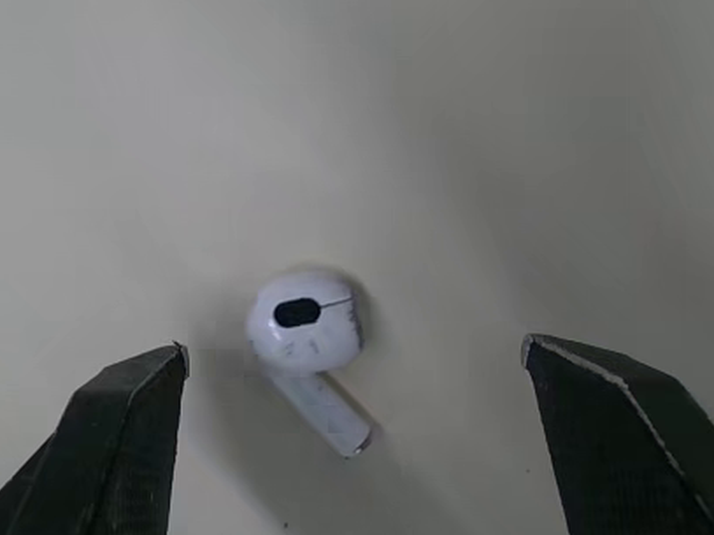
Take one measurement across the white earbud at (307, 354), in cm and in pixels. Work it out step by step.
True size ≈ 2.6 cm
Edge pixels: (295, 274), (320, 432)
Size in the image = √((320 − 295)² + (432 − 274)²) = 160 px
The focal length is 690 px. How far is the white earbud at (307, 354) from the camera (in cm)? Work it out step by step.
Depth = focal length × true size / size in the image = 690 × 2.6 / 160 = 11.2 cm
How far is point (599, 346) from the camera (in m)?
0.105
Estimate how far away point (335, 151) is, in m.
0.103
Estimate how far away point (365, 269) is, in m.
0.107
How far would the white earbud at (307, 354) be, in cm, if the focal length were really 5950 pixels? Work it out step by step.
Depth = focal length × true size / size in the image = 5950 × 2.6 / 160 = 96.7 cm
